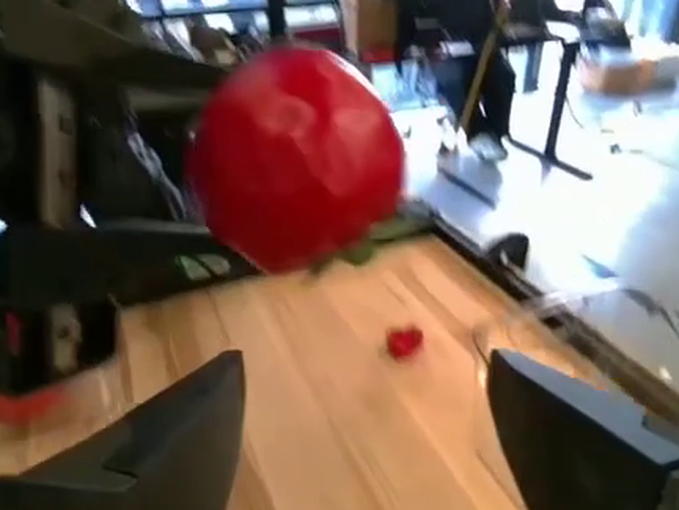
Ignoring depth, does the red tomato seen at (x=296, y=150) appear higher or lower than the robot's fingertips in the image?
Higher.
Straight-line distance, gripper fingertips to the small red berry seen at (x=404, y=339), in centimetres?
Approximately 39.0 cm.
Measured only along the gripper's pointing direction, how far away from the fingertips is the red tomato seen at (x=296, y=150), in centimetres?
Approximately 4.1 cm.
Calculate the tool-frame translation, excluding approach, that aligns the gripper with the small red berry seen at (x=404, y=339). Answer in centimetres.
Right by 6.2 cm / down by 16.6 cm.
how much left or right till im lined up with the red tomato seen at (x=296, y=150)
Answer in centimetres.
Left by 1.9 cm.
